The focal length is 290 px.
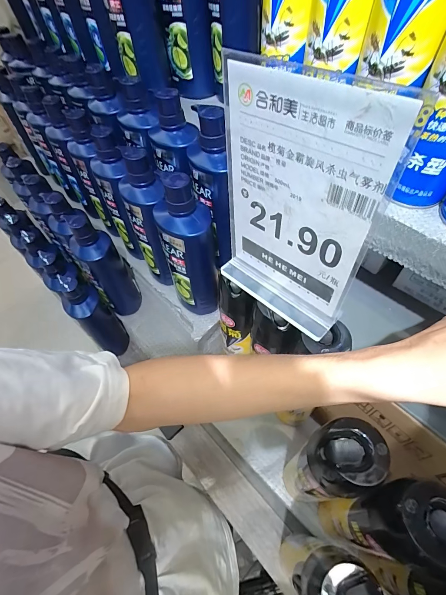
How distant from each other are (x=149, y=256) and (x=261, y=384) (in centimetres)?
32.4

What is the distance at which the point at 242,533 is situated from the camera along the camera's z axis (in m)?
0.47

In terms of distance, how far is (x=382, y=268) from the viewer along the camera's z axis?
0.45 m

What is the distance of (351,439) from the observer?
259 millimetres

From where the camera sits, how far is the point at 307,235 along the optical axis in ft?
0.86

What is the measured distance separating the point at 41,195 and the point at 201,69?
0.34 m

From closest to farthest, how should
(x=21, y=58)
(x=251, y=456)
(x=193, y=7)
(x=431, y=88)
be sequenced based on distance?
1. (x=431, y=88)
2. (x=193, y=7)
3. (x=251, y=456)
4. (x=21, y=58)

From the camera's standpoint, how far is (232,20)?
1.297 ft

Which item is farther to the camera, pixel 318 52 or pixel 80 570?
pixel 318 52

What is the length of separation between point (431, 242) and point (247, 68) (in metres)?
0.24

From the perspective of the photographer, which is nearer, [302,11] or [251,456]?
[302,11]

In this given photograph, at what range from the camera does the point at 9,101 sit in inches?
25.09

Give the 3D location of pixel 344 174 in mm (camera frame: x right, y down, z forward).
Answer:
(85, -86, 202)

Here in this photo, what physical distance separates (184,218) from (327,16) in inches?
9.23

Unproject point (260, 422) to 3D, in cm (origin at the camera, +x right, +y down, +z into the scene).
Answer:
(6.8, 22.7, 52.4)

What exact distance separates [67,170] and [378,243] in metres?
0.58

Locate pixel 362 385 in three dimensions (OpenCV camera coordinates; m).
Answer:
(0.100, 0.063, 0.208)

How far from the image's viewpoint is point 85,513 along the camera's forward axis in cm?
28.7

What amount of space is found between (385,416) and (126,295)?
493 millimetres

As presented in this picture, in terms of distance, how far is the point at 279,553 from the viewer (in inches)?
17.79

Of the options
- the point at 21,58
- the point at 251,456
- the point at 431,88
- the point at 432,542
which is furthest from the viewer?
the point at 21,58

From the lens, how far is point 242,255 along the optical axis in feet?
1.18
